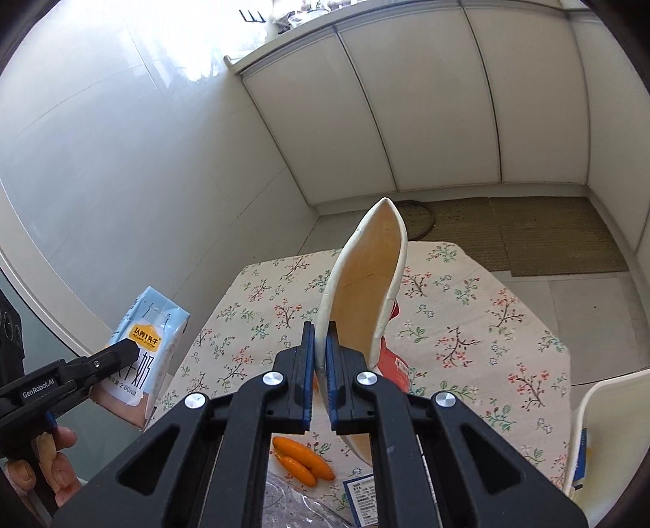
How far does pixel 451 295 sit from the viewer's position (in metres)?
0.300

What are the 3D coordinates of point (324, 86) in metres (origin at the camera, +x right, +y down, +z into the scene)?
(0.015, -0.594, 0.659)

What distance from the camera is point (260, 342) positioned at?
0.375 m

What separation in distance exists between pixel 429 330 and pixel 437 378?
0.065 metres

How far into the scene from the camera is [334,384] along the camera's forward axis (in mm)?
76

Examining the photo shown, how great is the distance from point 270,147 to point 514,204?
0.943m

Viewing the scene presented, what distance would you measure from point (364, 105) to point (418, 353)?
2.438 ft

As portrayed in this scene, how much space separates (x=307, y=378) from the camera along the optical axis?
0.262ft

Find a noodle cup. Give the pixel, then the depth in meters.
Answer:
[366,293], 0.124 meters

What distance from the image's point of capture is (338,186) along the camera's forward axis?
95.7cm

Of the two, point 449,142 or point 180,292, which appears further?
point 449,142

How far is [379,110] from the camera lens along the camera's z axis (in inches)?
26.35

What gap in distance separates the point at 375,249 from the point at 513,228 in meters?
0.792

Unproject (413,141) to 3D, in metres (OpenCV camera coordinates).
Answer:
(0.309, -0.419, 0.708)

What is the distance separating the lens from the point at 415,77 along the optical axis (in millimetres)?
543

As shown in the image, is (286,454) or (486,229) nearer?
(286,454)

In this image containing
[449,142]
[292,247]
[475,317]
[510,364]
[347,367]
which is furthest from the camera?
[292,247]

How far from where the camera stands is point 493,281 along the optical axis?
0.970 ft
